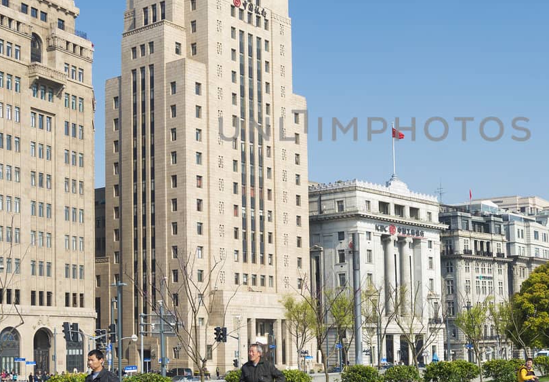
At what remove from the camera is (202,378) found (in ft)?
74.1

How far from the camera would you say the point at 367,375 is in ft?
89.0

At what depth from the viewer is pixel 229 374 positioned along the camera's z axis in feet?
83.9

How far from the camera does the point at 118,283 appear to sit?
230 ft

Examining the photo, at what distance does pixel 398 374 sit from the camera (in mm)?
27636

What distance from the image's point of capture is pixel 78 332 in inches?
2345

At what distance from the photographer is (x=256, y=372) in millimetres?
17460
